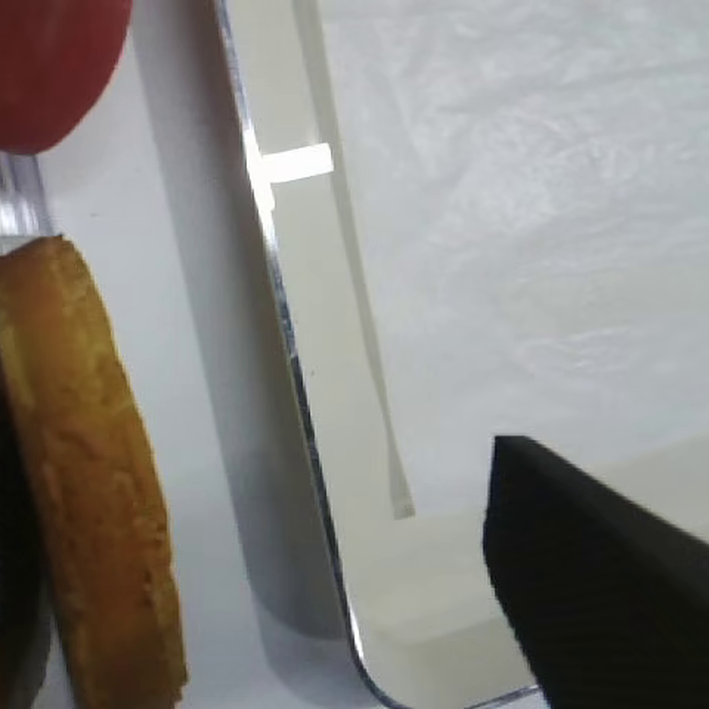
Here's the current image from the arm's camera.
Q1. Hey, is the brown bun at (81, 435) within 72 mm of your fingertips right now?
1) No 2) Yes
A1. 2)

